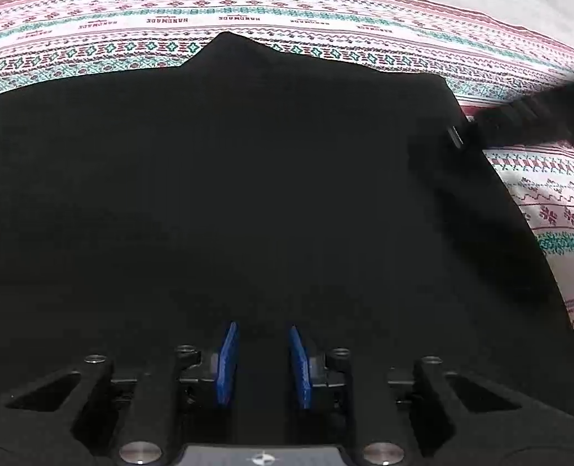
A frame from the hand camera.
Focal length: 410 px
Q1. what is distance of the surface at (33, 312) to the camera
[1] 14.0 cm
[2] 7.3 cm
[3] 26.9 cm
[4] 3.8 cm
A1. [1]

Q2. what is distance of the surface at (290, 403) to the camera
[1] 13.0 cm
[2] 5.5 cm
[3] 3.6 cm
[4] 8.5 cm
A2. [1]

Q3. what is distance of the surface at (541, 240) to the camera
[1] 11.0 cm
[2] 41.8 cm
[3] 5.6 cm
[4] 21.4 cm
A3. [4]

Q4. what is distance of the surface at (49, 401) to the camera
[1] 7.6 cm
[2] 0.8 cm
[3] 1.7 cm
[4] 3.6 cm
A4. [1]

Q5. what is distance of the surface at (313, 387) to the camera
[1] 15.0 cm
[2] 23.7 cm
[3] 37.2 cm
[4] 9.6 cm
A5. [4]

